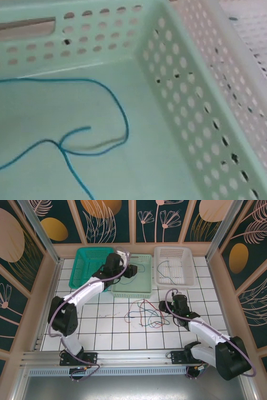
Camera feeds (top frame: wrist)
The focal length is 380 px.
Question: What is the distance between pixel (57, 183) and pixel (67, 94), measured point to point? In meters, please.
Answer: 0.082 meters

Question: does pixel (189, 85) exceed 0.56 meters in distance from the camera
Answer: No

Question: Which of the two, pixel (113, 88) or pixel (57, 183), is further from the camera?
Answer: Pixel (113, 88)

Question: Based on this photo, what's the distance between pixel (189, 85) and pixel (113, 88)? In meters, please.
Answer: 0.081 meters

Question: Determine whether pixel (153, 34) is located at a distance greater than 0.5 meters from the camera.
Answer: No

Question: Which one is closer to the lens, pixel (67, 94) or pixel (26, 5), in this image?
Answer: Pixel (26, 5)

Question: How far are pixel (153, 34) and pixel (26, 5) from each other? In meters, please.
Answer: 0.112 meters

